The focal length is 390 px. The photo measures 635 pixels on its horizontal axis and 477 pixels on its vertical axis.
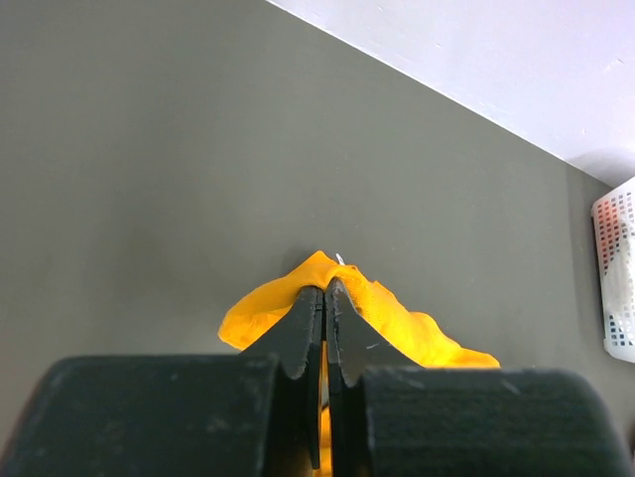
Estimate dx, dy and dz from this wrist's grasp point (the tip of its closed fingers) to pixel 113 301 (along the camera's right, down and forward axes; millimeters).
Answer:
(-178, 34, 177)

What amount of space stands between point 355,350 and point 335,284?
5.7 cm

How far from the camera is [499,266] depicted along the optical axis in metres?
0.556

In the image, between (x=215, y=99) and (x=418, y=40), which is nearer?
(x=215, y=99)

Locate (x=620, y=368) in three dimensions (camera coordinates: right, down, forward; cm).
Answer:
(49.0, 21.2, 63.0)

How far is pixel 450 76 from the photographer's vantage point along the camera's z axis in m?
0.569

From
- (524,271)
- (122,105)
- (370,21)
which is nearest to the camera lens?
(122,105)

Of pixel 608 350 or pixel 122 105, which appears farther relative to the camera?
pixel 608 350

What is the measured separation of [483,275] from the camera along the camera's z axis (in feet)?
1.758

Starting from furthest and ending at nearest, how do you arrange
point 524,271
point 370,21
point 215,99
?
1. point 524,271
2. point 370,21
3. point 215,99

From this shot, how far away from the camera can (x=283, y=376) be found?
0.043 m

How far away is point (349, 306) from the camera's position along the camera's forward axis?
112mm

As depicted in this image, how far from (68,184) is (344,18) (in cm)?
38.8

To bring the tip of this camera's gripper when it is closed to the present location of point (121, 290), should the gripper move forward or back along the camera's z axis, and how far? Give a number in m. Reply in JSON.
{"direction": "forward", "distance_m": 0.182}

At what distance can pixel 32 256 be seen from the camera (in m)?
0.308

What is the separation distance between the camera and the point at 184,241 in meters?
0.364

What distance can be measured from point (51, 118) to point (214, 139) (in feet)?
0.470

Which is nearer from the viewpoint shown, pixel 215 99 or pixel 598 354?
pixel 215 99

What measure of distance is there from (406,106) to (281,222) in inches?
10.71

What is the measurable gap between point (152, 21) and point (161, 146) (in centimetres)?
14.5

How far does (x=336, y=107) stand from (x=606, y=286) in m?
0.539

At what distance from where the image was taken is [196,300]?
0.356 metres

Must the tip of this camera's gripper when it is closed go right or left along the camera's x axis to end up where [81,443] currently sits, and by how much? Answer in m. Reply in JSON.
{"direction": "left", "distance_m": 0.020}

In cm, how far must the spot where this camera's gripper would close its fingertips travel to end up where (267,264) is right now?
25.4

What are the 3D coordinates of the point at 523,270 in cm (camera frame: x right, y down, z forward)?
(30.1, 4.7, 57.8)

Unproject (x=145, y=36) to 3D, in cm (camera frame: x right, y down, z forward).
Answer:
(-18.4, -21.0, 39.8)

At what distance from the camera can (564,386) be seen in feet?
0.106
